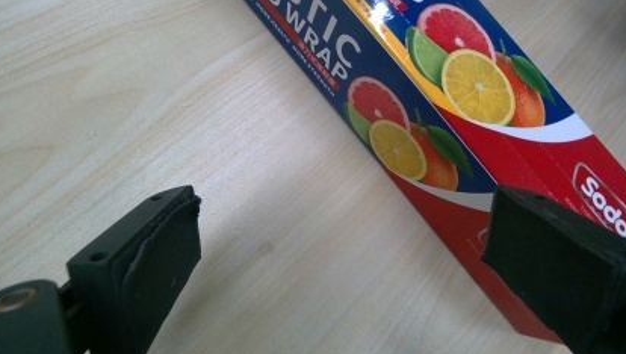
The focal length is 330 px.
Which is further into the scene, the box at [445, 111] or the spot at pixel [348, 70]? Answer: the spot at pixel [348, 70]
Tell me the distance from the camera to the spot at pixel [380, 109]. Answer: 13.8 cm
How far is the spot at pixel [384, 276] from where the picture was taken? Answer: 14.9 cm
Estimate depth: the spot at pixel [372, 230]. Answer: 15.3 cm
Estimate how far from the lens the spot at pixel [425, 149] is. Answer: 13.2 cm
